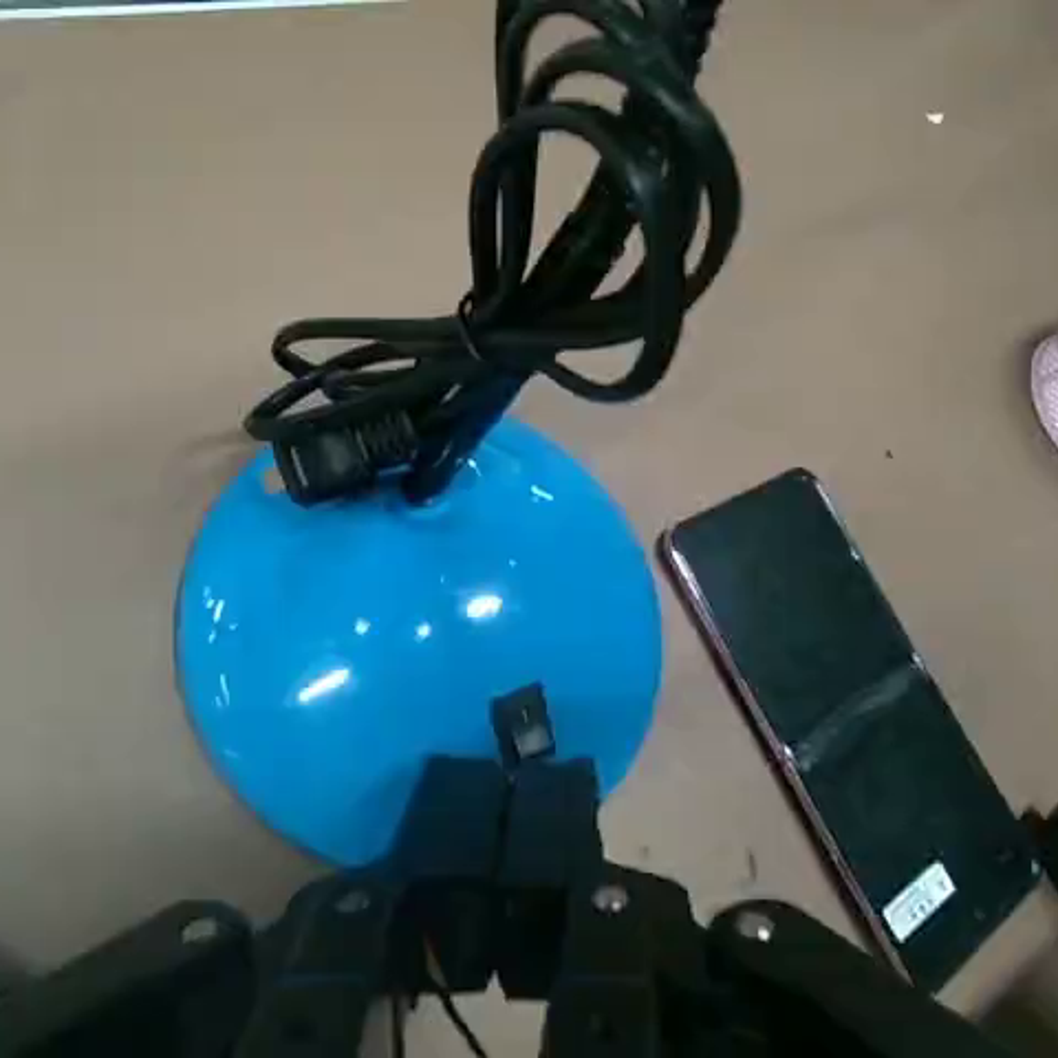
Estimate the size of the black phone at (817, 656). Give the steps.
Physical span ≈ 16.8 cm
Edges: (727, 500), (982, 942)
Span in the image = √((982 − 727)² + (942 − 500)²) = 510 px
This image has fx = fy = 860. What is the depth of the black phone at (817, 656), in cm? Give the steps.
Depth = focal length × physical span ÷ span in the image = 860 × 16.8 ÷ 510 = 28.3 cm
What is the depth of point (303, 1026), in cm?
7.9
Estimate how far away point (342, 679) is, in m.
0.228
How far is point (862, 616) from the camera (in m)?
0.305
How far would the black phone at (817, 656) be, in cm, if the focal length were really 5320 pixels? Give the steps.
Depth = focal length × physical span ÷ span in the image = 5320 × 16.8 ÷ 510 = 175.2 cm
